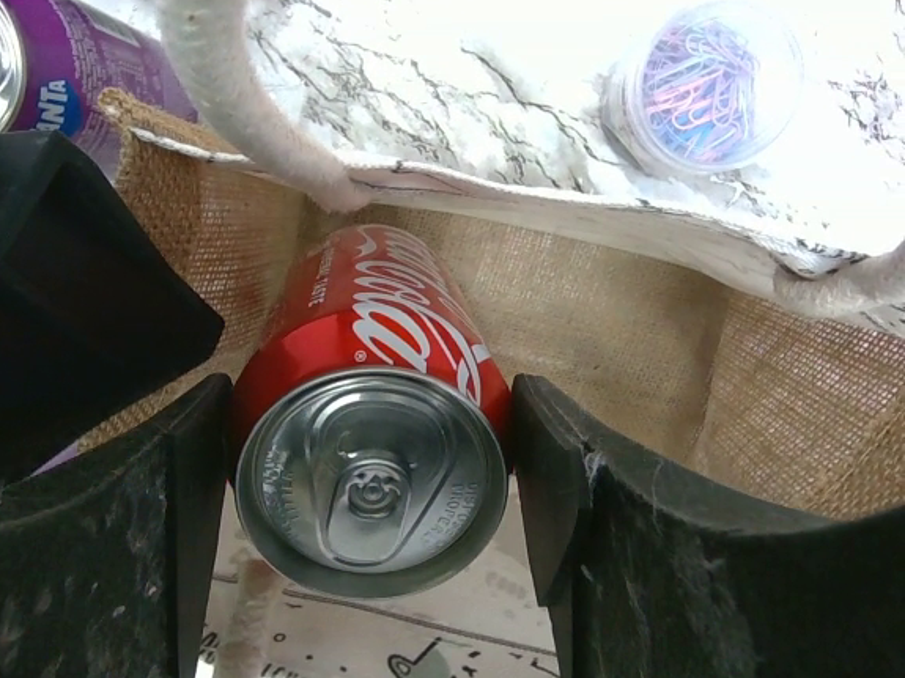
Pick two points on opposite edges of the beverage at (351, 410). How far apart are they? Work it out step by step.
Real size ≈ 5.5 cm
Endpoints: (234, 407), (506, 415)
Size in pixels = sqrt((506 - 234)^2 + (415 - 407)^2) = 272 px
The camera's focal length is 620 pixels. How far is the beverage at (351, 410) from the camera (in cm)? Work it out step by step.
Depth = focal length * real size / size in pixels = 620 * 5.5 / 272 = 12.5 cm
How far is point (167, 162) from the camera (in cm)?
15.9
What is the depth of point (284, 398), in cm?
11.4
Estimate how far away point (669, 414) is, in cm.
28.7
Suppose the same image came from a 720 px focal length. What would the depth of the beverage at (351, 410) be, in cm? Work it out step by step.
Depth = focal length * real size / size in pixels = 720 * 5.5 / 272 = 14.6 cm
